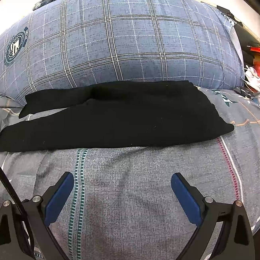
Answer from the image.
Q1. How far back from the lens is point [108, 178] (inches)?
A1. 5.6

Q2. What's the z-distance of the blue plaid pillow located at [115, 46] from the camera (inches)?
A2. 12.4

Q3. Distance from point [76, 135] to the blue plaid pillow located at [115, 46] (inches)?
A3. 11.9

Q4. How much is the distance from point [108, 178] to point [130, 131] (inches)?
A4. 3.1

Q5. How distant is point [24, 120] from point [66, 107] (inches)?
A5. 6.2

